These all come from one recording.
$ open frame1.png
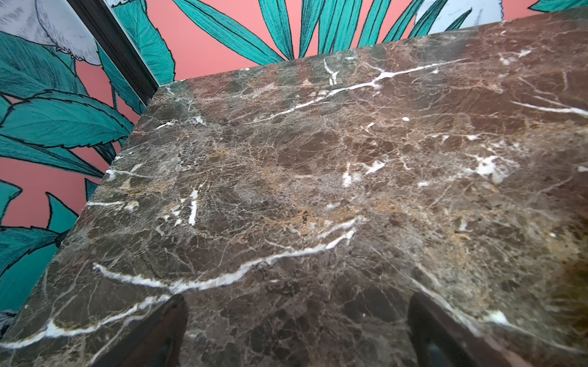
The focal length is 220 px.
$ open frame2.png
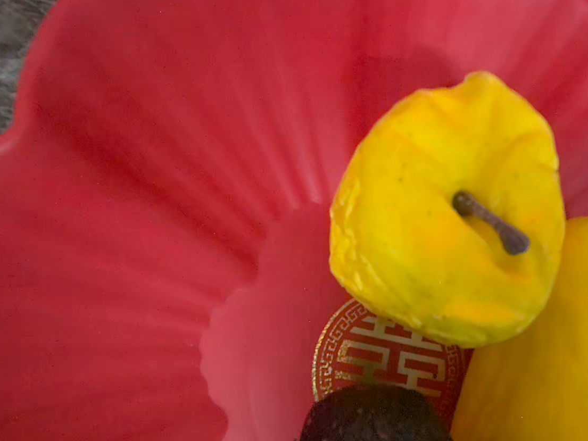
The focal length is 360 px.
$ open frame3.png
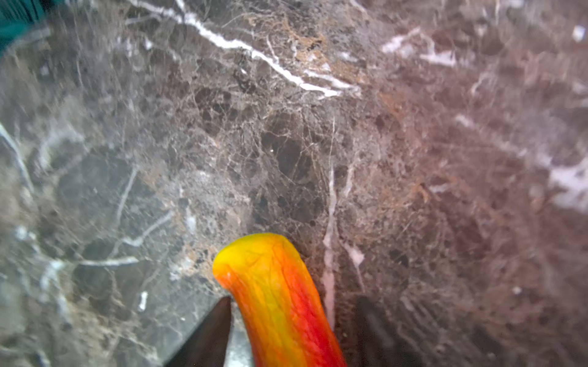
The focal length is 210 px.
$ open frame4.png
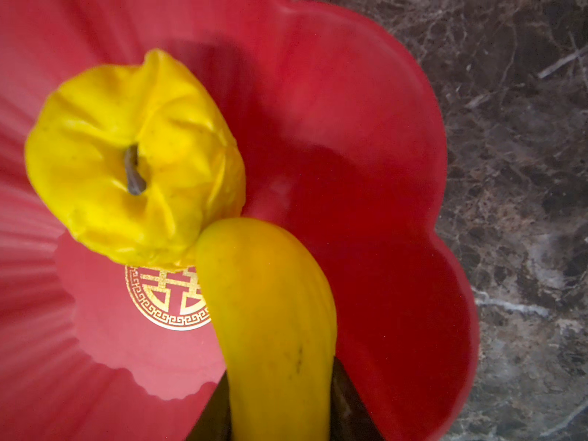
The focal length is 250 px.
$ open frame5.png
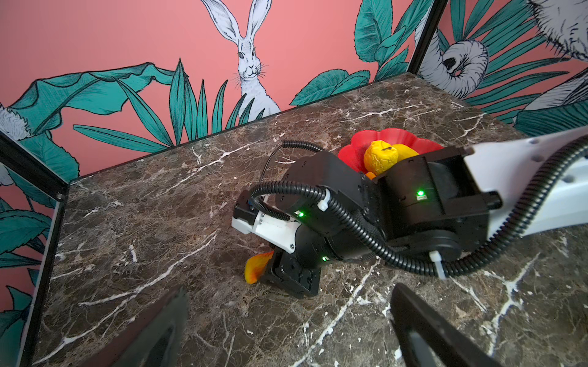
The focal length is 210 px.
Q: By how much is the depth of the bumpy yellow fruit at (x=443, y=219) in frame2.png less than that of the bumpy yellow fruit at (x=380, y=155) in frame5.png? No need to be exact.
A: 0.36 m
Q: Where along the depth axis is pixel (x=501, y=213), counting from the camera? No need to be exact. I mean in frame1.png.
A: 0.16 m
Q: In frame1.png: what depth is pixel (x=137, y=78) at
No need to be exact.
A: 0.37 m
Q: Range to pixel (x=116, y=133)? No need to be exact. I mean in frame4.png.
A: 0.08 m
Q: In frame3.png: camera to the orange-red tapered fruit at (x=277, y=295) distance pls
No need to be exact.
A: 0.08 m
